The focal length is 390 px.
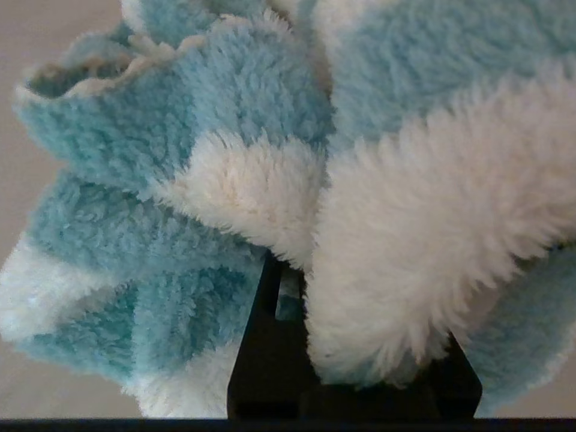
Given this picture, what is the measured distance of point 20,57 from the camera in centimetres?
20.9

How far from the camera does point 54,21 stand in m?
0.219

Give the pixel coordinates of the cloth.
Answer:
(227,180)

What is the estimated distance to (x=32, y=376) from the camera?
0.155m

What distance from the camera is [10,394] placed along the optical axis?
153mm
